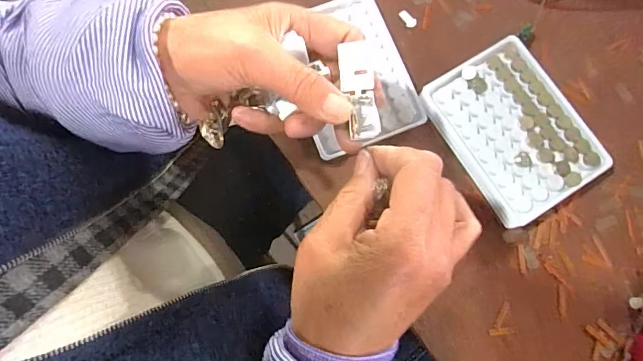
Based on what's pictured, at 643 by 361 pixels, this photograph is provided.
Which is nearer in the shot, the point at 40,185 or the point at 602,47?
the point at 40,185

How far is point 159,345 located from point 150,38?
0.172m

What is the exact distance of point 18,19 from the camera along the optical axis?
0.842 ft

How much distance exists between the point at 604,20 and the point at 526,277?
0.247 metres

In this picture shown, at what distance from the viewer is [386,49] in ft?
1.162

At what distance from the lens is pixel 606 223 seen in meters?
0.336

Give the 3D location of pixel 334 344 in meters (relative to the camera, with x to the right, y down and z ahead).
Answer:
(0.006, 0.081, 0.205)

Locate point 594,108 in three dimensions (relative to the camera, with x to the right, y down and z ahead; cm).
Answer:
(23.6, -6.3, 35.7)

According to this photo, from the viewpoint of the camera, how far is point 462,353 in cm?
31.6

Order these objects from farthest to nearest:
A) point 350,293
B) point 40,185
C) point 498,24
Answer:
1. point 498,24
2. point 40,185
3. point 350,293

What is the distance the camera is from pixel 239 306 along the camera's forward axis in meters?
0.280

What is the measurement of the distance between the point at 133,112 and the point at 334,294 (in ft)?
0.480

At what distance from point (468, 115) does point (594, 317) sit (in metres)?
0.185

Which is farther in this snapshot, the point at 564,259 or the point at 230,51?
the point at 564,259

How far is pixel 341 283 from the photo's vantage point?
0.660 feet

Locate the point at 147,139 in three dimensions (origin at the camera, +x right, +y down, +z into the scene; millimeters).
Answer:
(-109, -25, 258)

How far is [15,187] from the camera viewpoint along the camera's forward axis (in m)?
0.210

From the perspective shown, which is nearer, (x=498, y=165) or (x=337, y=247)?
(x=337, y=247)

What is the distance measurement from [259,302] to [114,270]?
9.7 centimetres

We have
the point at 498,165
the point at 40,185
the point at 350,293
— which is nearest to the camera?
the point at 350,293

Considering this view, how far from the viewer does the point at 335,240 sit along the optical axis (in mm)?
214

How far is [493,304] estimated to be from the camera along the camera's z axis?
0.322 meters

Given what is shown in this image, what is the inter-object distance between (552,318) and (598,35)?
25.3cm
